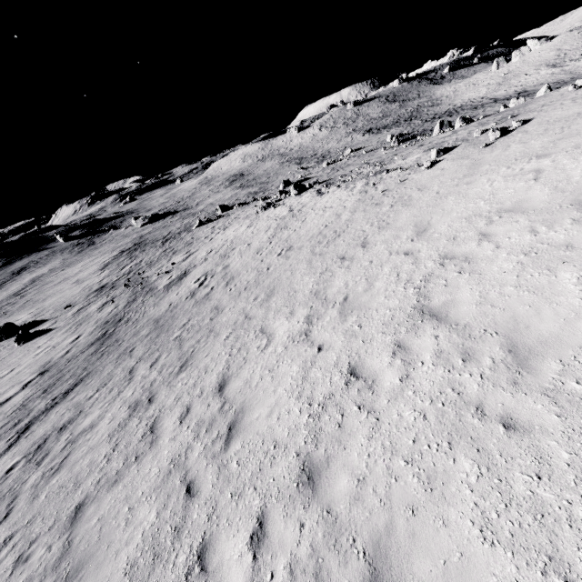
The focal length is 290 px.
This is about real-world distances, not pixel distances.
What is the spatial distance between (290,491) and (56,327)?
24169mm

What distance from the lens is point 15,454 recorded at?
9758 millimetres

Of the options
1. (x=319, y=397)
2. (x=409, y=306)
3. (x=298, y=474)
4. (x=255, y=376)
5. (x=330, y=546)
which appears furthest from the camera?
(x=255, y=376)

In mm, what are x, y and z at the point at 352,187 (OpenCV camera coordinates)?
(4232, -7116, 20062)

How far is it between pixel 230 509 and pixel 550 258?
7.97 meters

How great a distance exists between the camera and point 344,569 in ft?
12.5

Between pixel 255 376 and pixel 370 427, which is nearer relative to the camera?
pixel 370 427

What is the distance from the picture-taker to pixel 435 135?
32.2 meters

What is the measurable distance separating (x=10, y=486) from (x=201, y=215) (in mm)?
47906

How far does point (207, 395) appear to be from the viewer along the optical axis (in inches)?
323

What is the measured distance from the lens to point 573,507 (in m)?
3.23

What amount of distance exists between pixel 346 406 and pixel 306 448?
1094mm

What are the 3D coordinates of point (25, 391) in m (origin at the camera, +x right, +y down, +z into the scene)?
(-12.43, 4.71, 13.65)

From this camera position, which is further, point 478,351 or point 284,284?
point 284,284

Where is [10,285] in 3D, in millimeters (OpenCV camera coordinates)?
(-53415, -952, 55406)

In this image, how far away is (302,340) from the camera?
8.20 m

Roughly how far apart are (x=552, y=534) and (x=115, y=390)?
12.0 metres

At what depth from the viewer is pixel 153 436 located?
778 centimetres

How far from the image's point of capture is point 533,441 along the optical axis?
3863 millimetres

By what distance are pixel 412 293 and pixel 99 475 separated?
925 cm

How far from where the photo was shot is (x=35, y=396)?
12.8 meters

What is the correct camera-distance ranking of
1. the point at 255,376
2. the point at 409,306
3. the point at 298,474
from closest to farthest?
the point at 298,474 < the point at 409,306 < the point at 255,376

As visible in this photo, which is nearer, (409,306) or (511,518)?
(511,518)
